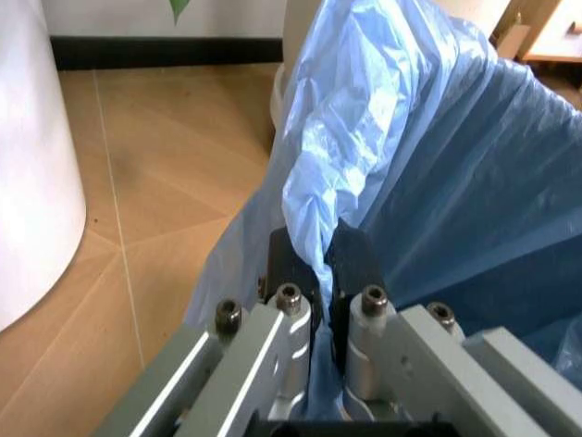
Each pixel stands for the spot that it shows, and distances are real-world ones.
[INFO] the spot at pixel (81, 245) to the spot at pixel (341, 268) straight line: 53.6 cm
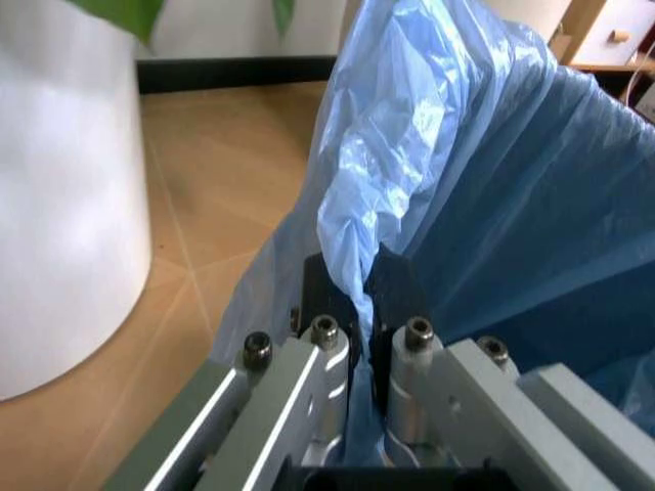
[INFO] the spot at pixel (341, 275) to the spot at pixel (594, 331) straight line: 19.4 cm
